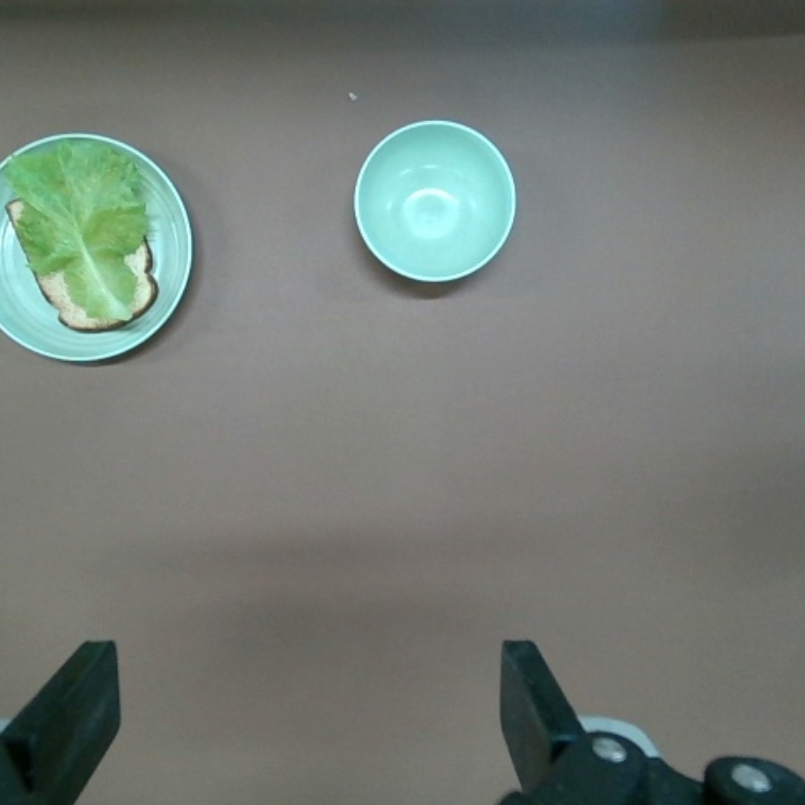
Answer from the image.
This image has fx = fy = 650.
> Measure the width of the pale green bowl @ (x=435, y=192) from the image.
14 cm
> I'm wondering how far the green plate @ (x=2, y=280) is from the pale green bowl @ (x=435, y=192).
40 cm
